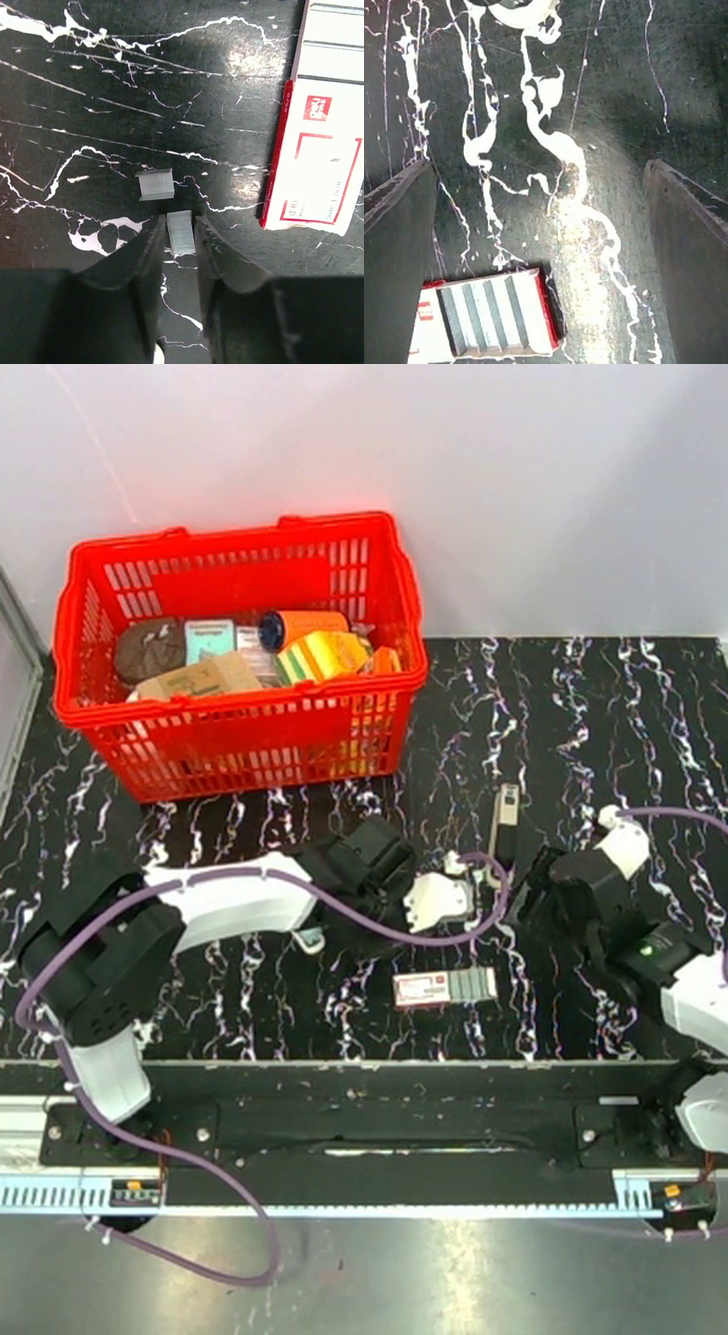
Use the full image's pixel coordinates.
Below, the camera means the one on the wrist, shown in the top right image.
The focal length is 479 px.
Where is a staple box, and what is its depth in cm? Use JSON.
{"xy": [482, 318], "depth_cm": 24.6}
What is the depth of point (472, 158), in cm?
24.8
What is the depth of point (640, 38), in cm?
21.2
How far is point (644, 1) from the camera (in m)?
0.210
